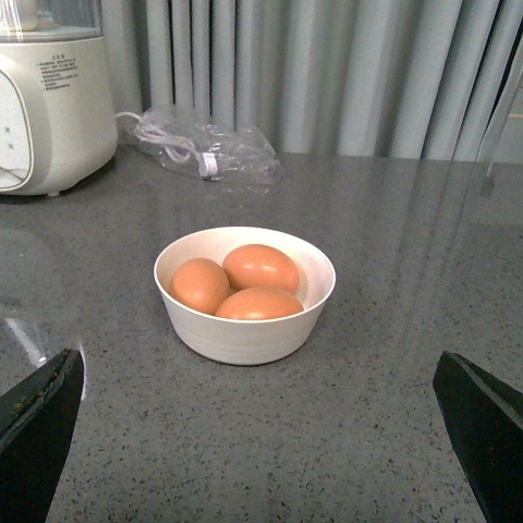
How long is a straight line from the fingertips to the top egg @ column 253, row 266? 0.205 metres
How long is a straight line from the fingertips to the white bowl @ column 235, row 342? 0.150 metres
